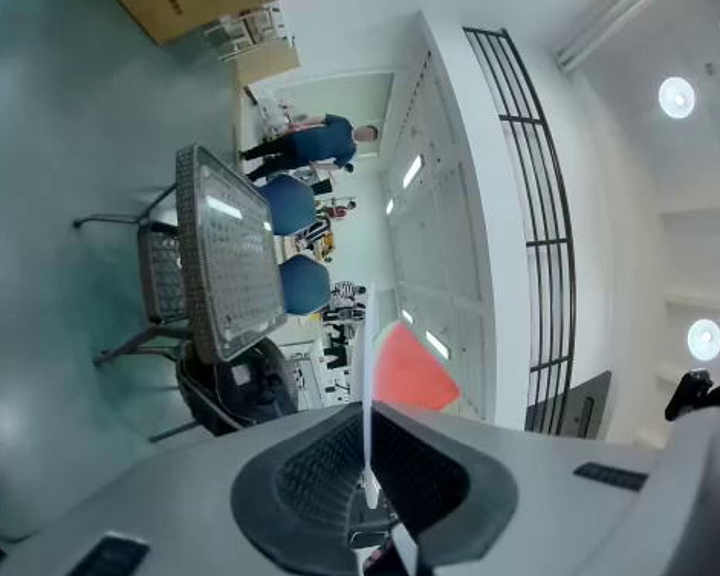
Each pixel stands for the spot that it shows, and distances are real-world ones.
How far do you reckon the point at <294, 220> is from the point at <560, 193>?
9.9 feet
How far do you reckon the point at <228, 150> is from the point at <457, 329>?
13.4 feet
How far do you reckon the point at <430, 107> is from the point at <437, 150>?
2.5 feet
Can you tell me which is farther away, the point at <560, 193> or the point at <457, 329>?
The point at <457, 329>
Let me know the depth of the point at <430, 107>.
10.1 feet
